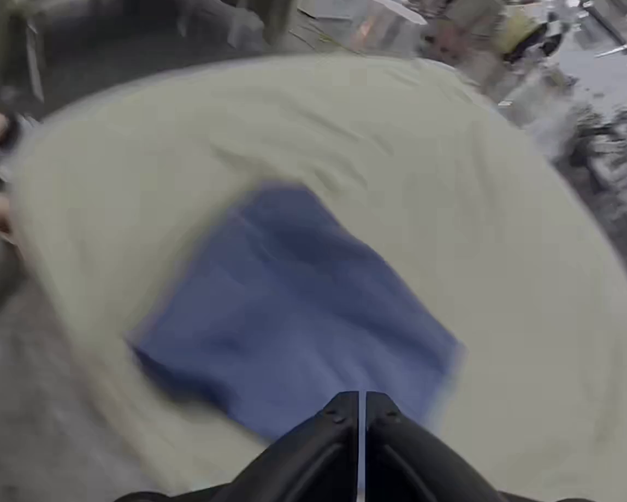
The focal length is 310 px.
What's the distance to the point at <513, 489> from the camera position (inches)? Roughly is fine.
8 inches

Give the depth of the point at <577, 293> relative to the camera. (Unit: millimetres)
456 millimetres

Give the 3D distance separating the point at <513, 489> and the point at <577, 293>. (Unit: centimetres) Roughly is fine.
44 centimetres

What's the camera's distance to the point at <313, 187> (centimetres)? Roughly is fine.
29 centimetres

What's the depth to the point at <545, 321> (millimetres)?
362 millimetres

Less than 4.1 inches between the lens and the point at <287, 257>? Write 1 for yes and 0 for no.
0

